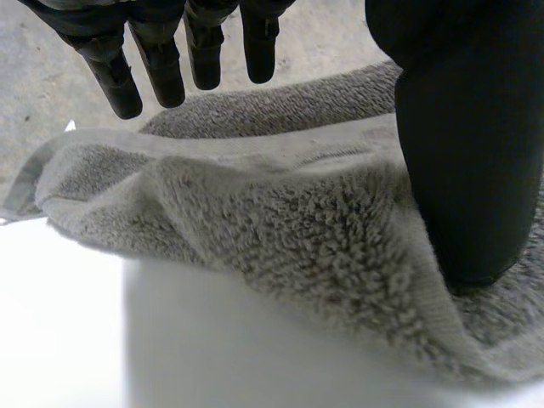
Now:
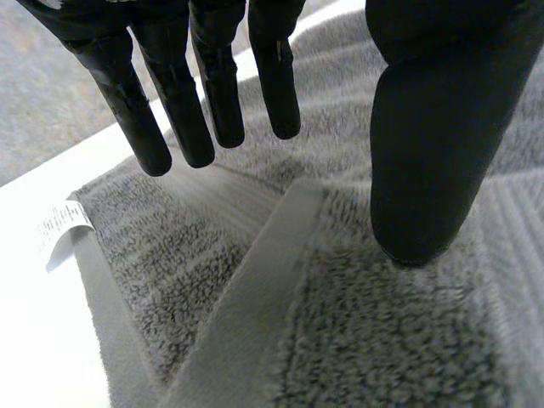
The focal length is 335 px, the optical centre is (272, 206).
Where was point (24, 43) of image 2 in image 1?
out of view
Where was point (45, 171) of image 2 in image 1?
out of view
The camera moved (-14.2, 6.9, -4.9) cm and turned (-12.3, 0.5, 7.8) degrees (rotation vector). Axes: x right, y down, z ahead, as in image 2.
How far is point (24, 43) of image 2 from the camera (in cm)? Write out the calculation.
Match in image 1: out of view, so can't triangulate
Depth ~ 44.7 cm
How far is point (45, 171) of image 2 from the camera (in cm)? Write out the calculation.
Match in image 1: out of view, so can't triangulate
Depth ~ 48.1 cm
